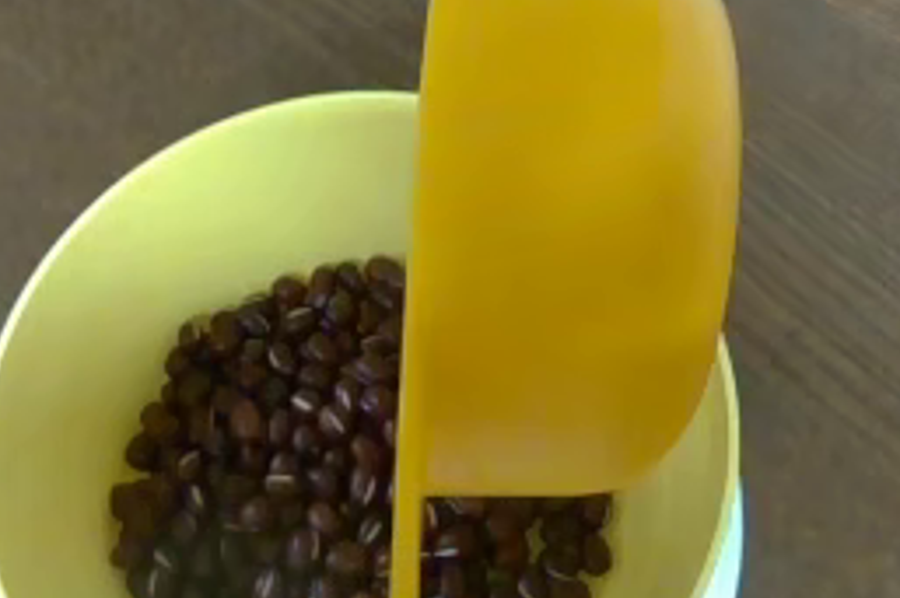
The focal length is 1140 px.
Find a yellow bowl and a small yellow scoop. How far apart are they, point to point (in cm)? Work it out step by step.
Yellow bowl: at (267, 197), depth ≈ 21.6 cm
Small yellow scoop: at (579, 71), depth ≈ 9.9 cm
Offset in the image plane ≈ 4.3 cm
Depth offset = 21.6 − 9.9 = 11.7 cm
Straight-line distance = √(offset in the image plane² + depth offset²) = √(4.3² + 11.7²) = 12.5 cm
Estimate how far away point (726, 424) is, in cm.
17.4
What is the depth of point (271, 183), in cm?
21.4
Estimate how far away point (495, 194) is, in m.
0.095
